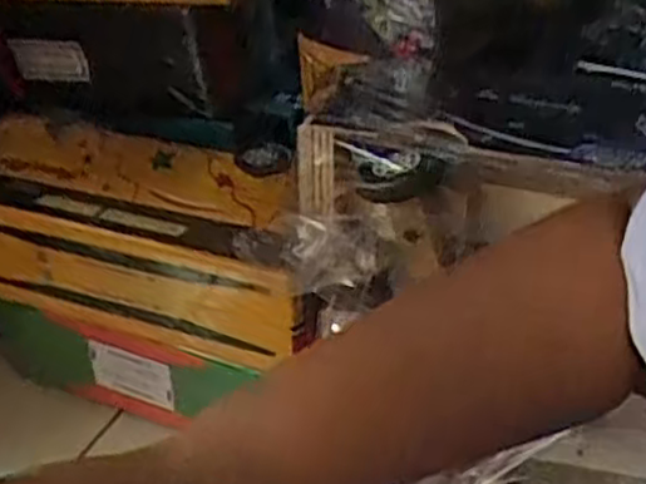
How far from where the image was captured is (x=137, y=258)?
670 millimetres

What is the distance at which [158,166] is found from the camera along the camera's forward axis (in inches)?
28.85

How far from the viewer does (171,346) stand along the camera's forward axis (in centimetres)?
71.7

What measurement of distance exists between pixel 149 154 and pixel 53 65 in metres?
0.153

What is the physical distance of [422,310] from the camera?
0.315 m

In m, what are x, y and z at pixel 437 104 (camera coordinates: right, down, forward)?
(0.069, -0.083, 0.539)

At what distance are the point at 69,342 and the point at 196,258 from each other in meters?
0.217

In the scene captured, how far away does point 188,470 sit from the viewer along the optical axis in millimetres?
269

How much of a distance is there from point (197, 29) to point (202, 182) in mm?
160

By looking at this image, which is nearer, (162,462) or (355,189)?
(162,462)

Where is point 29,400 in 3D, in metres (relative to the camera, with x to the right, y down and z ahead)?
(-0.266, 0.144, 0.814)

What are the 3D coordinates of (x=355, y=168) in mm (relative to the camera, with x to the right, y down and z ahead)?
(19, -42, 508)

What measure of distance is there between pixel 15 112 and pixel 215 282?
30.7 centimetres

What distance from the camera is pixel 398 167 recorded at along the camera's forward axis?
0.498 meters

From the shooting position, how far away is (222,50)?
0.785m

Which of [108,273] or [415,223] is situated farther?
[108,273]

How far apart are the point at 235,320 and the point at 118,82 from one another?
0.919 ft

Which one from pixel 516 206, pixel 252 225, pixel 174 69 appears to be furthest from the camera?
pixel 174 69

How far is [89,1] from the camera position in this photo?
30.78 inches

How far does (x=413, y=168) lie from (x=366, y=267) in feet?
0.224

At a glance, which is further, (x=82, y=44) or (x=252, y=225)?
(x=82, y=44)

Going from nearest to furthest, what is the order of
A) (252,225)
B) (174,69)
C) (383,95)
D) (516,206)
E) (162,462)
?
(162,462) < (516,206) < (383,95) < (252,225) < (174,69)

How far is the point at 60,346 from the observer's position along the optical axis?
2.624 ft
